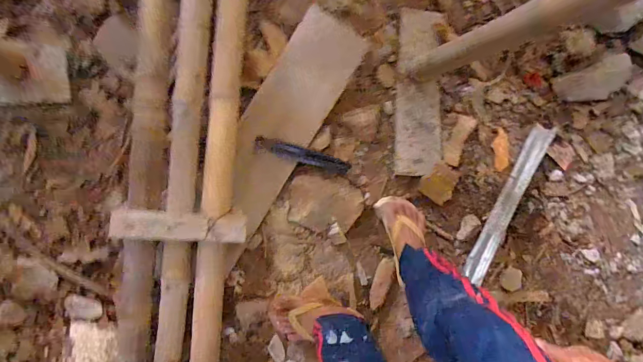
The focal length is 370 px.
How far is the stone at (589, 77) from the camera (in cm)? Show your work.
Opposite edges: (559, 98), (632, 64)
True span ≈ 25.6 cm
Span in pixels = sqrt((632 - 559)^2 + (98 - 64)^2) = 81 px
Depth = focal length * true span / span in pixels = 370 * 25.6 / 81 = 116.9 cm
